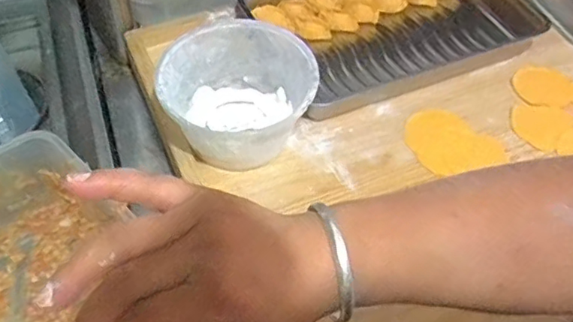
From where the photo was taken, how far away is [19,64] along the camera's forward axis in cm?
81.1

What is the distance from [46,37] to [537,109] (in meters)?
0.675

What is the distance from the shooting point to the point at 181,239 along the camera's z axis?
0.747ft

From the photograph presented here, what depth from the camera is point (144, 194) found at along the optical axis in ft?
0.799

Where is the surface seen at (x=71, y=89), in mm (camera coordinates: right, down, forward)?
(-292, -97, 737)

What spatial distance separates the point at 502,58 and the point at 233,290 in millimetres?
604

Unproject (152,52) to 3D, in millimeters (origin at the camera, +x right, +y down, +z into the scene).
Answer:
(-175, -142, 719)

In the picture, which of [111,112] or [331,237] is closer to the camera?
[331,237]

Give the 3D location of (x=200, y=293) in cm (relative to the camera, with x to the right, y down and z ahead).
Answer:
(-3.5, 5.4, 22.2)

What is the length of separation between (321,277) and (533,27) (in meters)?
0.635

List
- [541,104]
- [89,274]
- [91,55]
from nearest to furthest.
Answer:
[89,274], [541,104], [91,55]

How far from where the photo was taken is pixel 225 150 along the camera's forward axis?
0.563m

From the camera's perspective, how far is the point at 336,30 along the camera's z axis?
0.758 meters

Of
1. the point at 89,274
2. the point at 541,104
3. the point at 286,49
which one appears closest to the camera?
the point at 89,274

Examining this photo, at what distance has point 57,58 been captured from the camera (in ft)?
2.547

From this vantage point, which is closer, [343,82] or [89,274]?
[89,274]

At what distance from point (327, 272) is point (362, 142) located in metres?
0.392

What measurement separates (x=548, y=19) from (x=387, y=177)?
34.1cm

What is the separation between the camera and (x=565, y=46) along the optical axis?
2.543 feet

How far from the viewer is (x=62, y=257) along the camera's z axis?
0.565 meters

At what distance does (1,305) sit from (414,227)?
1.428 ft

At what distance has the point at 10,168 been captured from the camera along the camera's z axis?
523 mm

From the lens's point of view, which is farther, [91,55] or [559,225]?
[91,55]
